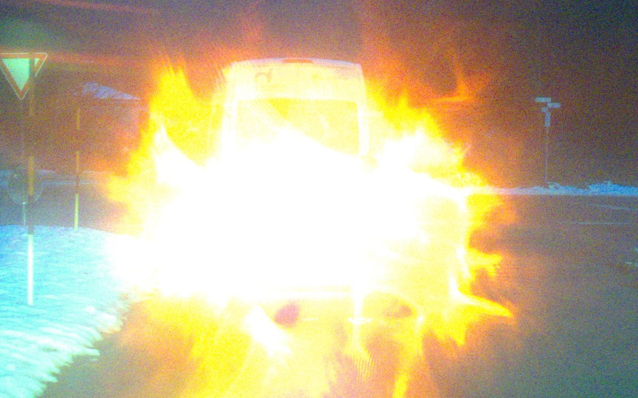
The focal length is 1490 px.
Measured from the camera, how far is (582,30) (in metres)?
57.1

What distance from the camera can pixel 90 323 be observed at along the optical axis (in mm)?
11874

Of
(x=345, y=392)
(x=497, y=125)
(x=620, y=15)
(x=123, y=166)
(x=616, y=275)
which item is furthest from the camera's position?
(x=497, y=125)

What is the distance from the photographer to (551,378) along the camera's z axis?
33.6 ft

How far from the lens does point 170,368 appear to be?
1072 cm

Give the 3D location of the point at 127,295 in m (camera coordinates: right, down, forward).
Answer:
(-1.82, 0.91, 14.17)

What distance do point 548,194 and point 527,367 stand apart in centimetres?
3099

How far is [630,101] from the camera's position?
57.6 m

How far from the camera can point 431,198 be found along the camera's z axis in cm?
1108

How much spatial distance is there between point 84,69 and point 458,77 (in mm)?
37122

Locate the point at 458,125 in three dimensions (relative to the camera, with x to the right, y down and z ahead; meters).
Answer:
(5.70, -2.98, 60.76)

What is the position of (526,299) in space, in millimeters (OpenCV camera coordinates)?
(2206, 1061, 15811)

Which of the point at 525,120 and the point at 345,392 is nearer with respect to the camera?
the point at 345,392

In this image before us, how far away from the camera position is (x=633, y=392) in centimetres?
961

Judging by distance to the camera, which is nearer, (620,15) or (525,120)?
(620,15)

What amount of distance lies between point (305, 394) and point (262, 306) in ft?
2.38

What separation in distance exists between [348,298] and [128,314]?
2.83 meters

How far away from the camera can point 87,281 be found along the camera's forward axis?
1512 centimetres

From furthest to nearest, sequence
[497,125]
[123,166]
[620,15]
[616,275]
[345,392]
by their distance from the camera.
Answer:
1. [497,125]
2. [620,15]
3. [123,166]
4. [616,275]
5. [345,392]

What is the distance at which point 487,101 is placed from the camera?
62091 mm

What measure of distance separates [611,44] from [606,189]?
14651mm

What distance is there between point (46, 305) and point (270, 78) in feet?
22.8
